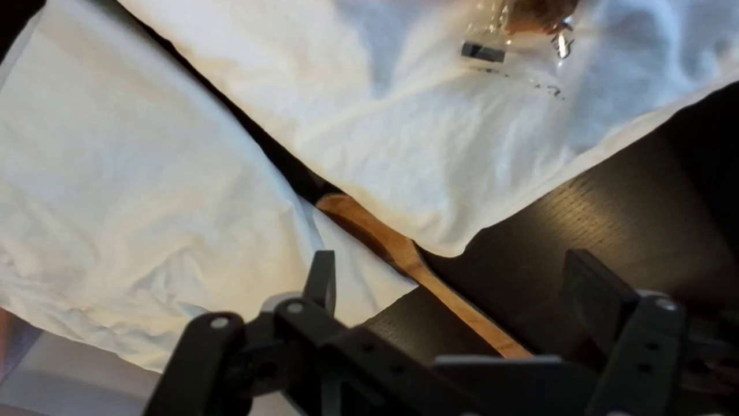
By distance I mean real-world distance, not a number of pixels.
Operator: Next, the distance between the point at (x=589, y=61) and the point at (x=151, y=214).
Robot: Approx. 251 mm
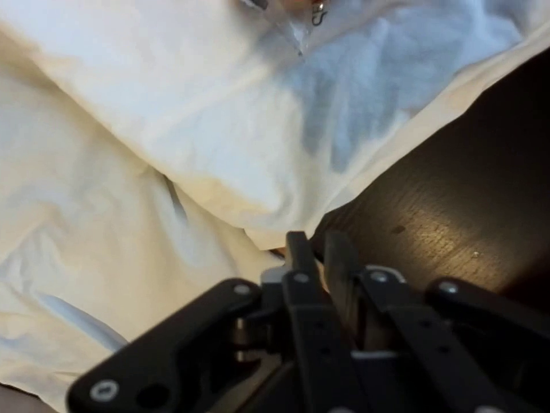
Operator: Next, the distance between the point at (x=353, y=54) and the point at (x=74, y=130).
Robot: Approx. 155 mm
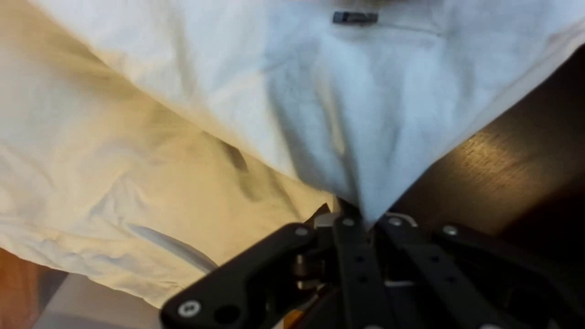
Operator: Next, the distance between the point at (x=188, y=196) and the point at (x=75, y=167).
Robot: Approx. 83 mm
